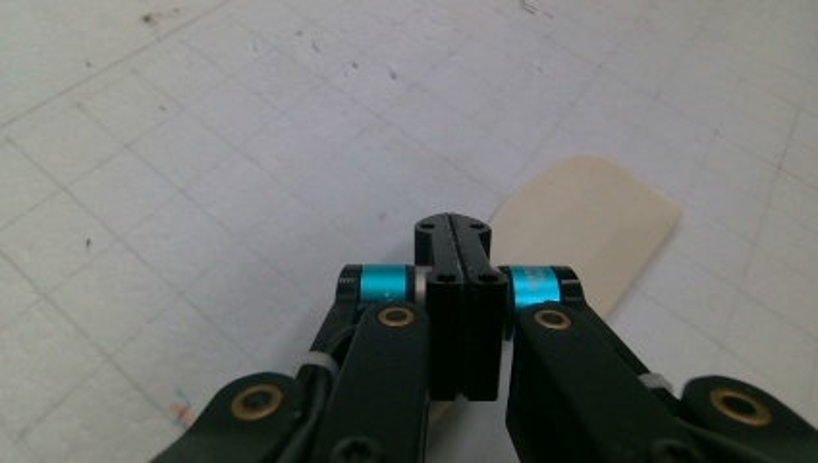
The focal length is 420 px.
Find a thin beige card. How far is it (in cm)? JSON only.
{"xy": [587, 226], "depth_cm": 12.7}
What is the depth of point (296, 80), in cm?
14.2
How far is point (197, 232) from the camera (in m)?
0.112
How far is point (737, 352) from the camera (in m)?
0.113
